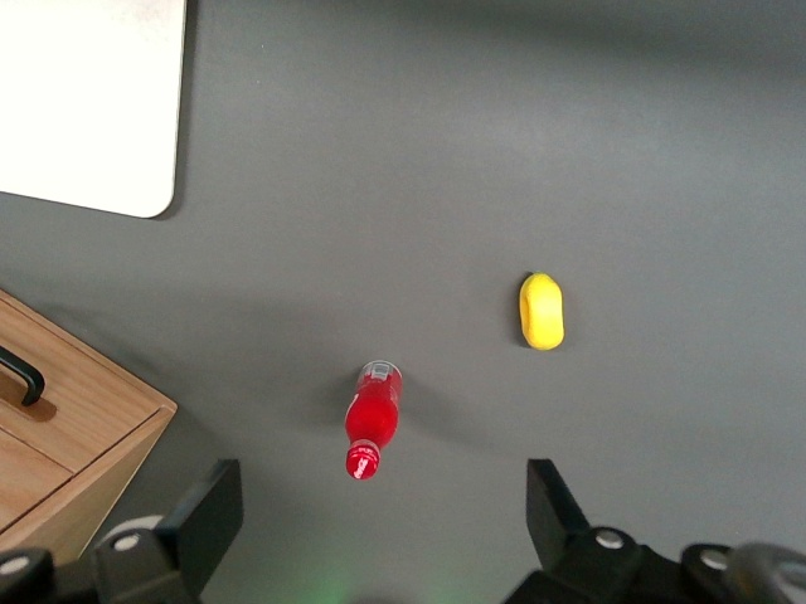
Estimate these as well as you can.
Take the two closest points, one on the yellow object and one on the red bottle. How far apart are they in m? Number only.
0.146

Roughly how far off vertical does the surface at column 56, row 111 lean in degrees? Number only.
90

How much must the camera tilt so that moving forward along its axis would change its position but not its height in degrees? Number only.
77

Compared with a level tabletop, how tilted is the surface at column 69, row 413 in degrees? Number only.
90

